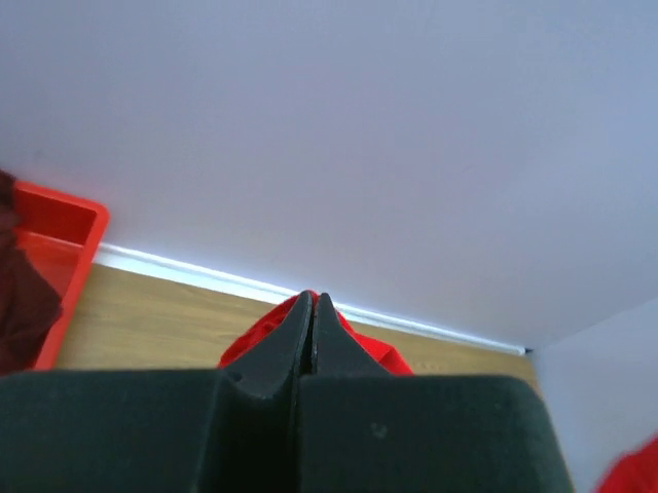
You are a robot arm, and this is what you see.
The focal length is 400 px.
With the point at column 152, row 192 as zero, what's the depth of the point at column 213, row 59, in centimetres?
-12.5 centimeters, approximately.

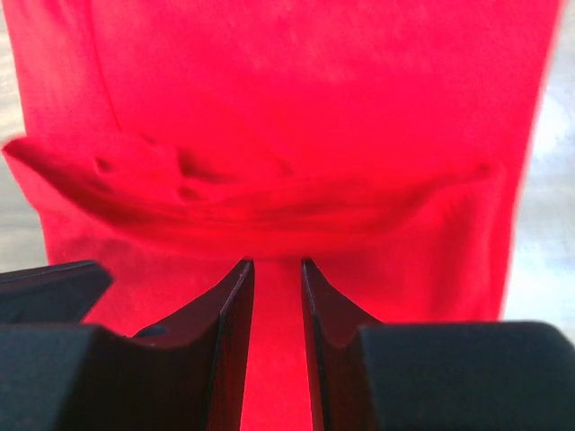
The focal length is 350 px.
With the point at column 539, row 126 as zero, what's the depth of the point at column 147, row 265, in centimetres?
5.3 centimeters, approximately.

